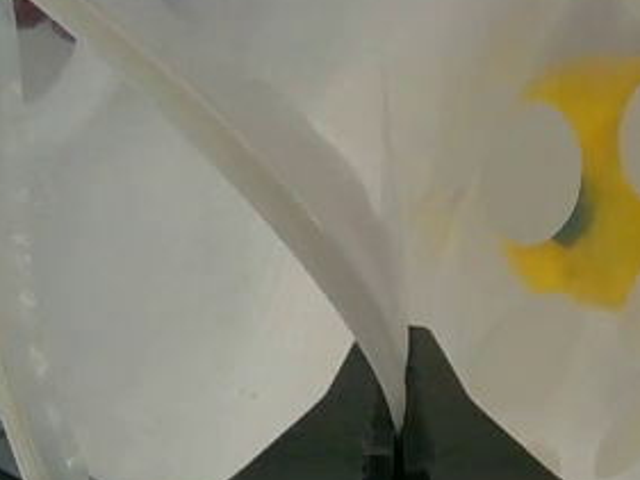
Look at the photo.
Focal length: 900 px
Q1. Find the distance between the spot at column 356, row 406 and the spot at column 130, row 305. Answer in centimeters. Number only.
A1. 26.5

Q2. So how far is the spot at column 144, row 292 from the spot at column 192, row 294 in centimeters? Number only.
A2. 1.9

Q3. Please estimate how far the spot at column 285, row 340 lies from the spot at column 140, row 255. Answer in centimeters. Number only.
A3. 6.4

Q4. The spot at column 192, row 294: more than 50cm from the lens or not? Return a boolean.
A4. false

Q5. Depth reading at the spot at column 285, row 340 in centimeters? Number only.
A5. 35.3

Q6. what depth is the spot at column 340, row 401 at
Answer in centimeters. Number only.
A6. 11.0

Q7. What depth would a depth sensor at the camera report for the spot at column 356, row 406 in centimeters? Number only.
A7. 10.7

